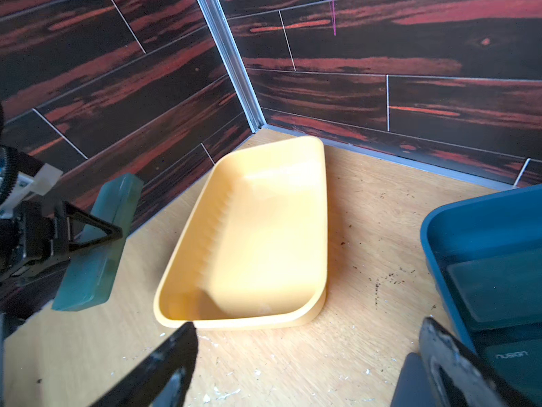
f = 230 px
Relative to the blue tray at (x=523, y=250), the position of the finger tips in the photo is lower.
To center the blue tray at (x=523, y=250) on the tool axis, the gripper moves 0.27 m to the right and 0.09 m down.
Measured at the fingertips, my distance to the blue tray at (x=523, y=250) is 0.33 m.
